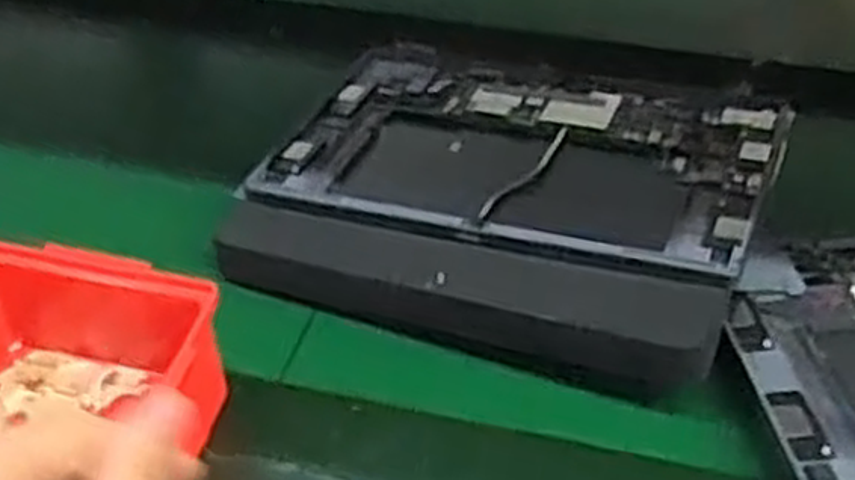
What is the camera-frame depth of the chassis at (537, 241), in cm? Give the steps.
Opposite edges: (243, 178), (727, 312)
Real size across the line of sight ≈ 26.7 cm
Size in the image = √((727 − 243)² + (312 − 178)²) = 502 px
Focal length ≈ 1130 px
Distance from the camera = focal length × real size / size in the image = 1130 × 26.7 / 502 = 60.1 cm
